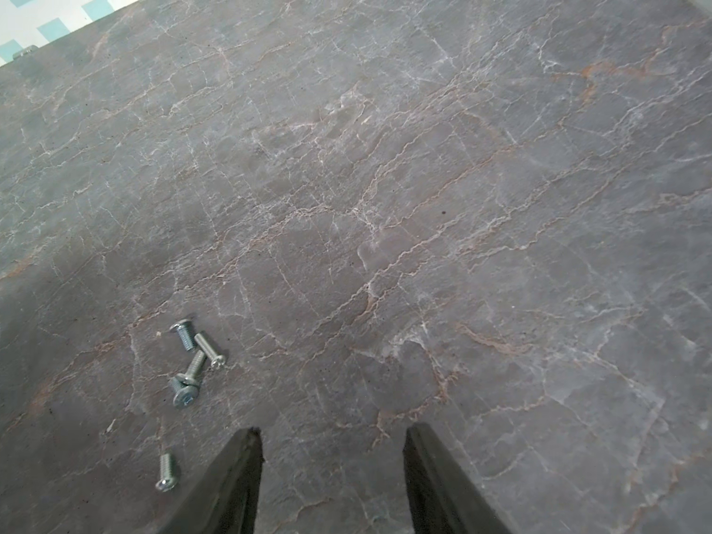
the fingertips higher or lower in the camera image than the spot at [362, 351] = Lower
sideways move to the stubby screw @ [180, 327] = Left by 8.6 cm
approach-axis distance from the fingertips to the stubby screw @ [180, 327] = 8.2 cm
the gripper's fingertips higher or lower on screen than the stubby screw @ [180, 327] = Lower
